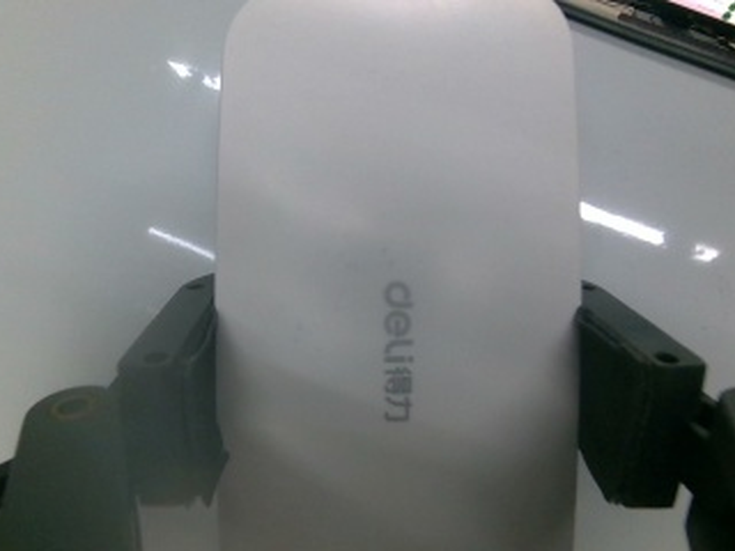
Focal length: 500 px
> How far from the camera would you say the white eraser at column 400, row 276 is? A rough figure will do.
0.08 meters
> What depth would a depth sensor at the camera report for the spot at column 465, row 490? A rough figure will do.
0.08 meters
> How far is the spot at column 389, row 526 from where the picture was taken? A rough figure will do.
0.08 meters
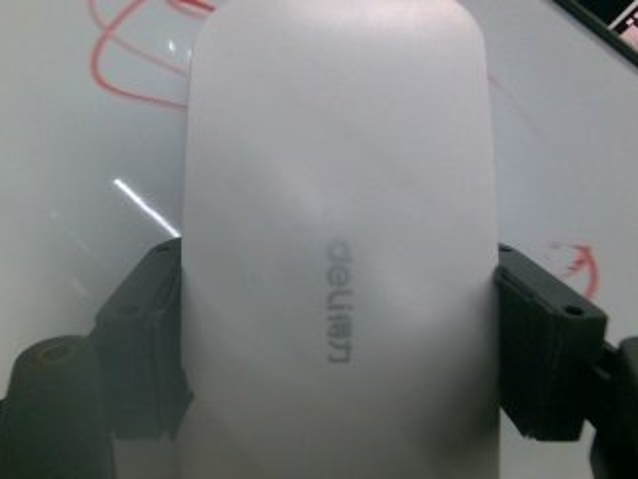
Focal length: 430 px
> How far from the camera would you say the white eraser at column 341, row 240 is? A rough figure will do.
0.08 meters
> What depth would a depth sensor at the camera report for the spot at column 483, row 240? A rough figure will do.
0.09 meters
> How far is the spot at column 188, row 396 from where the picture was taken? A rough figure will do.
0.08 meters
